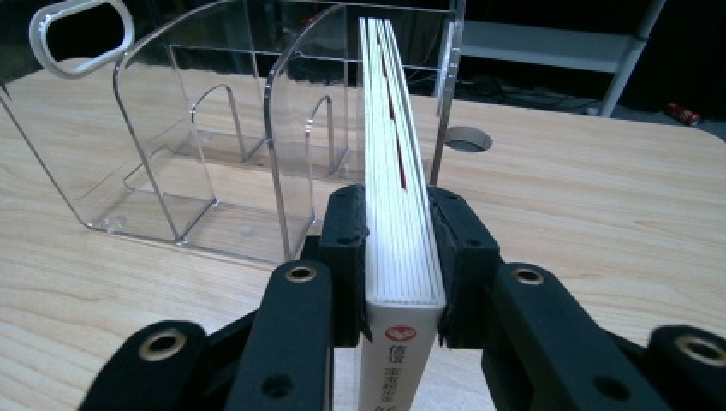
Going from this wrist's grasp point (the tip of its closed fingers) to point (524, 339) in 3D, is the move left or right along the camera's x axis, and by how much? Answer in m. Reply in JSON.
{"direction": "right", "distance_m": 0.017}

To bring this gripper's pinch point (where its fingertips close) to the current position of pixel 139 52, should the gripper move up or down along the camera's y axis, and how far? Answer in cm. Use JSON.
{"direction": "up", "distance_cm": 8.5}

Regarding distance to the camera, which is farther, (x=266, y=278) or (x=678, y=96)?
(x=678, y=96)

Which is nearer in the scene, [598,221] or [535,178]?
[598,221]

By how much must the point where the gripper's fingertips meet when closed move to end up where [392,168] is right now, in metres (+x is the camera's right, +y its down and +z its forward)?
(0.001, -0.018, 0.007)

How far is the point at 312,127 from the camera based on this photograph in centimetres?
25.9

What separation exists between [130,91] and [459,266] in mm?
192

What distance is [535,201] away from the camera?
29.5cm

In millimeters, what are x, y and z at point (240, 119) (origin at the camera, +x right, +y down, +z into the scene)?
(-98, -70, 300)

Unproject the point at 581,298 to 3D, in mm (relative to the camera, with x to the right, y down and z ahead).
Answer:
(134, 57, 226)

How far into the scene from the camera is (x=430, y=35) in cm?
25.9

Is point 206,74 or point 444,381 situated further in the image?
point 206,74

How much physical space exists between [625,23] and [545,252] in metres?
1.654

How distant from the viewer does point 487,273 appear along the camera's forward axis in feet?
0.251

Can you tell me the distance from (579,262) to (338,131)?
7.95 inches

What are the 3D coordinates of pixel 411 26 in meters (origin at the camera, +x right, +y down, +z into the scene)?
(0.034, -0.125, 0.259)

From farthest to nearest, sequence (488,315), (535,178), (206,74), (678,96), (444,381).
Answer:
1. (678,96)
2. (535,178)
3. (206,74)
4. (444,381)
5. (488,315)

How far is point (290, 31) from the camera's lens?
0.921 ft

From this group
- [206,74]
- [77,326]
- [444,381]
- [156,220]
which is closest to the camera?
[444,381]

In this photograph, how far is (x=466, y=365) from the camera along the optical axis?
19.4 cm

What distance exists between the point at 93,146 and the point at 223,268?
13.2 centimetres

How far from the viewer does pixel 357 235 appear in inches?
3.16

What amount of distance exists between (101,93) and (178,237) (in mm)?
120

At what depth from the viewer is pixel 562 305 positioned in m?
0.063

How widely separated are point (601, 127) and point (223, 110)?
400 mm

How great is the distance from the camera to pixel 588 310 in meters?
0.220

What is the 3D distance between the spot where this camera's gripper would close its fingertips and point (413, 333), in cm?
3.6
